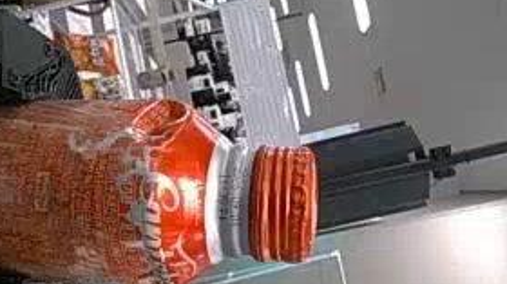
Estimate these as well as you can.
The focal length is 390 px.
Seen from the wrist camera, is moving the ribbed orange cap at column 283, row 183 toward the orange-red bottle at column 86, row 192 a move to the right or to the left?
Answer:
left
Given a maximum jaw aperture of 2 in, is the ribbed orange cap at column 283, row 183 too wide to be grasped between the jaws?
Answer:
no
